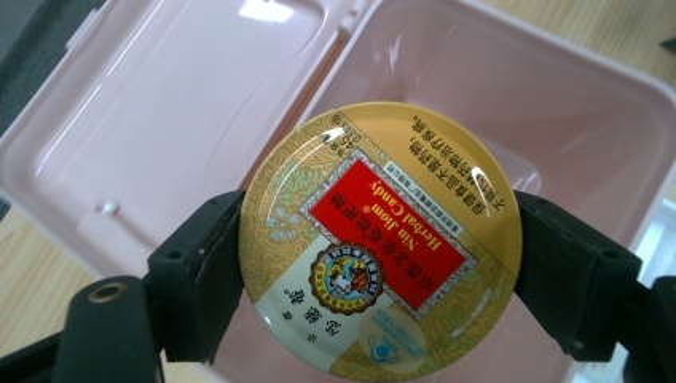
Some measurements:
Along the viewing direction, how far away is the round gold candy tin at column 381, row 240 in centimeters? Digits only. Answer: 8.0
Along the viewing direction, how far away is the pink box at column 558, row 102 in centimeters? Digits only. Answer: 20.2
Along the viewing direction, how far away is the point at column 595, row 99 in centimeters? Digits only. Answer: 18.6
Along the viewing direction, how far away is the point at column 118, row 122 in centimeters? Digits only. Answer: 22.0
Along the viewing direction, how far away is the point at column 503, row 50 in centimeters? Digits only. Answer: 19.1
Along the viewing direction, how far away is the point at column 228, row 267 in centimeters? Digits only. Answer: 7.9
